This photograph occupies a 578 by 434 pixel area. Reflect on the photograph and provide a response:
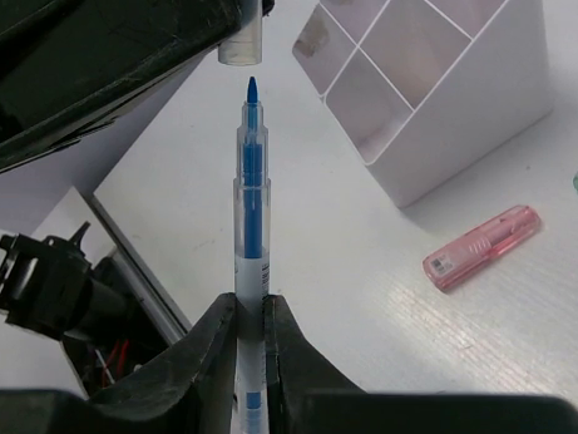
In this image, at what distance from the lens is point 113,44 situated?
0.364 feet

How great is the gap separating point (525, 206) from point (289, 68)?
0.339 metres

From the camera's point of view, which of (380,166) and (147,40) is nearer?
(147,40)

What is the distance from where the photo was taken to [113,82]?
11.3 cm

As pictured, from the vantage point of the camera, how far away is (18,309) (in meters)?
0.404

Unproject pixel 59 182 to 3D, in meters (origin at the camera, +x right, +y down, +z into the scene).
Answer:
(-0.343, -0.051, 0.723)

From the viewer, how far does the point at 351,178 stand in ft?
1.509

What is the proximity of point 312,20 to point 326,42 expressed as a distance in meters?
0.027

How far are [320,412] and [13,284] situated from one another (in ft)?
1.468

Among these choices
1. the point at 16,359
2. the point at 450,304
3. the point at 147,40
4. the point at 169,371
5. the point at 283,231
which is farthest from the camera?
the point at 16,359

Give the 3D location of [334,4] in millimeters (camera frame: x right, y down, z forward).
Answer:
(41, -197, 468)

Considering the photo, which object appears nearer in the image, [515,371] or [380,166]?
[515,371]

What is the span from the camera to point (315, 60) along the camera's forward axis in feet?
1.646

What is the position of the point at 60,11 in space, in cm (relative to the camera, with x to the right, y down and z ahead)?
(-5.2, -4.7, 11.2)

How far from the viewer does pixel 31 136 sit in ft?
0.394

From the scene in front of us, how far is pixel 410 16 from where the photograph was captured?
0.390 metres

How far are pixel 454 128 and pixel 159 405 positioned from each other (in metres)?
0.335

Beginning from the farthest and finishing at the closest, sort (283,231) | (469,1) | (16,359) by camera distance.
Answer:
1. (16,359)
2. (283,231)
3. (469,1)

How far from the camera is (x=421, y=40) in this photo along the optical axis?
408mm

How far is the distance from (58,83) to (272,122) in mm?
452

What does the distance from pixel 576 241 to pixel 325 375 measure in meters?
0.307

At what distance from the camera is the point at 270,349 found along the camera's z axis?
9.9 cm

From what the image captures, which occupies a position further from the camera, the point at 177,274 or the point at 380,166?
the point at 177,274
